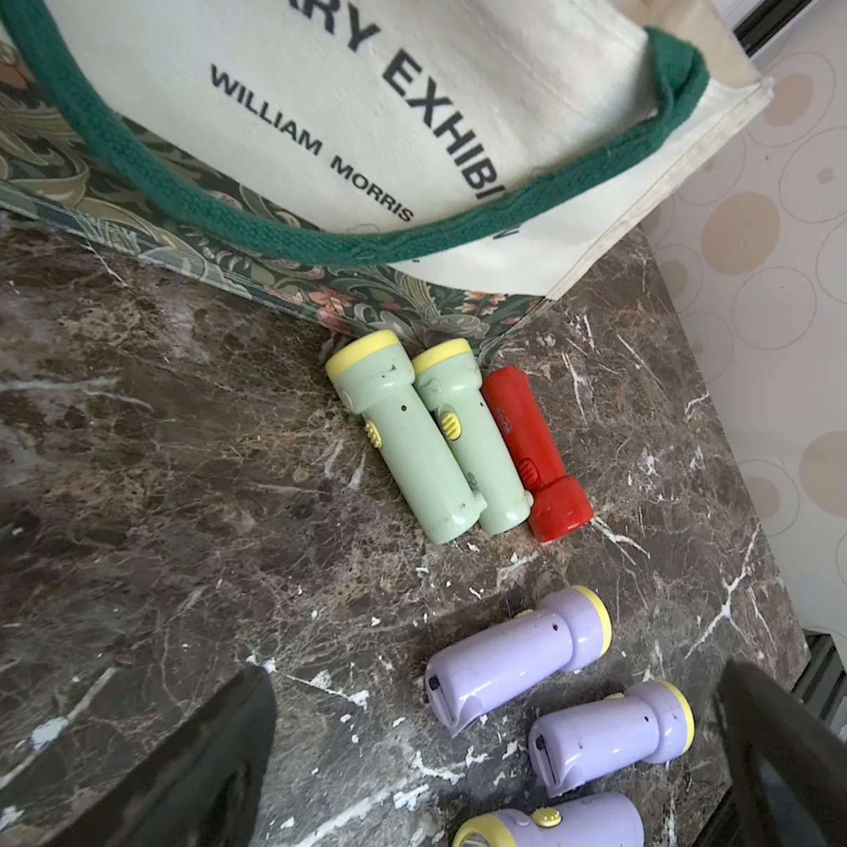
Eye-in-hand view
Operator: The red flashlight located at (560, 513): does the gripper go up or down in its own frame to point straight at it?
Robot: Down
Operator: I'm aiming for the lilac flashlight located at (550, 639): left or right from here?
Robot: Right
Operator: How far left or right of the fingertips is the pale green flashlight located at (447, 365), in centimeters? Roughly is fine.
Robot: Left: 3 cm
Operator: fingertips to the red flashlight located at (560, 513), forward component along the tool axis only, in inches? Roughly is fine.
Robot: 8 in
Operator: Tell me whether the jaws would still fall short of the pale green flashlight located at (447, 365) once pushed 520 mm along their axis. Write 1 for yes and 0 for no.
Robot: 0
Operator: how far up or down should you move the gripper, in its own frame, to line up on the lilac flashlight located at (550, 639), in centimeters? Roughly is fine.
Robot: Down: 15 cm
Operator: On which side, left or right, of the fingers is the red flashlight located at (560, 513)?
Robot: Right
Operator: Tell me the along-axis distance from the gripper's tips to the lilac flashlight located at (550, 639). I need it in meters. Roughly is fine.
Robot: 0.14 m
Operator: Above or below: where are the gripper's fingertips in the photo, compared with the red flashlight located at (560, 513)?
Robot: Below
